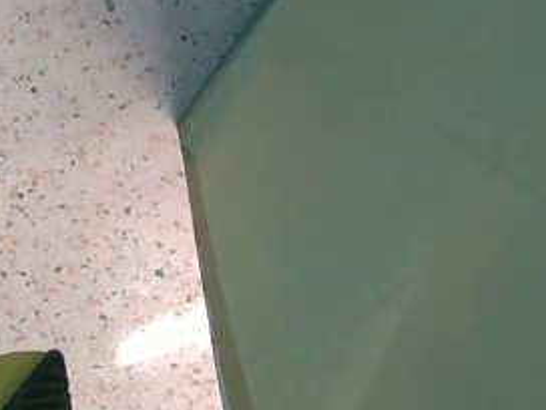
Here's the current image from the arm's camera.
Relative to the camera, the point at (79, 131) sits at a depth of 28.5 centimetres.
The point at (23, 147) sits 28.3 centimetres from the camera.
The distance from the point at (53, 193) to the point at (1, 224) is 2.2 centimetres.
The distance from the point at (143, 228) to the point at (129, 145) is 3.3 centimetres.
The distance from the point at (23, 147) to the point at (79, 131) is 2.1 centimetres.
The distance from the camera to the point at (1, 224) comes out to 29.0 centimetres.
